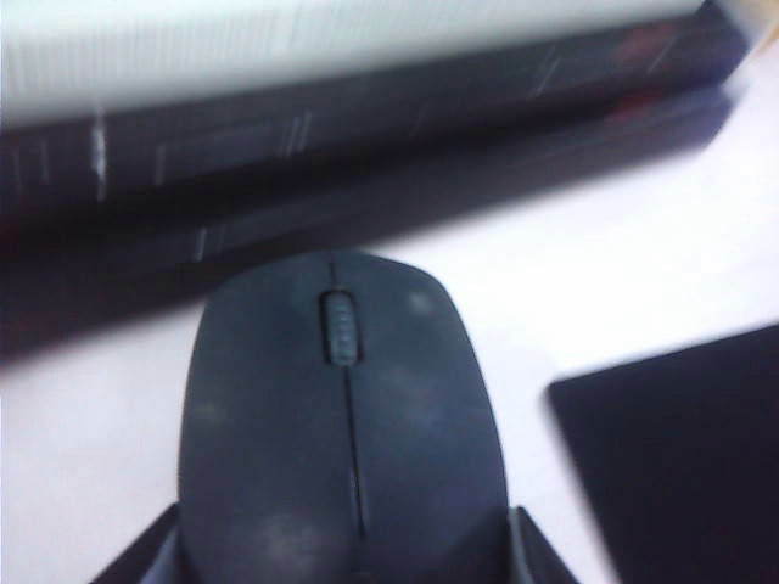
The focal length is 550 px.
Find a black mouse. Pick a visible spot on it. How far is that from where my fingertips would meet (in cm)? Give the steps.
Where the fingertips would meet: pixel (345, 514), depth ≈ 9.5 cm
Black mouse: pixel (342, 461), depth ≈ 9.3 cm
Ahead = object depth − fingertip depth = 9.3 − 9.5 = -0.2 cm
Right of the fingertips ≈ 0.0 cm
Down from the fingertips ≈ -1.0 cm
Straight-line distance = √(ahead² + right² + down²) = √((-0.2)² + 0.0² + (-1.0)²) = 1.0 cm
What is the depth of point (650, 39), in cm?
18.6
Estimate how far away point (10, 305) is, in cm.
12.6
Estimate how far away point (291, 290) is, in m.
0.113
